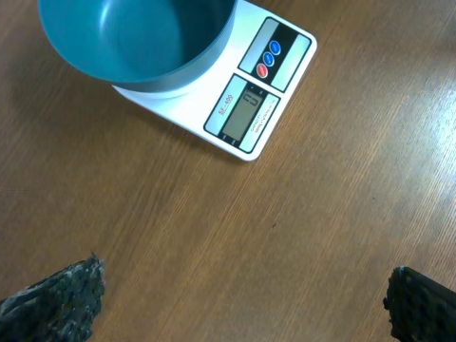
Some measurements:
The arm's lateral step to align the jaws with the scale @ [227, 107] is 2 cm to the left.
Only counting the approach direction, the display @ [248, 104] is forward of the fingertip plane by 24 cm.
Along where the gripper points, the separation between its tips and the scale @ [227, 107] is 24 cm.
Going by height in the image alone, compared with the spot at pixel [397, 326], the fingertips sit higher.
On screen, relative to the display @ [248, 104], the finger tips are lower.
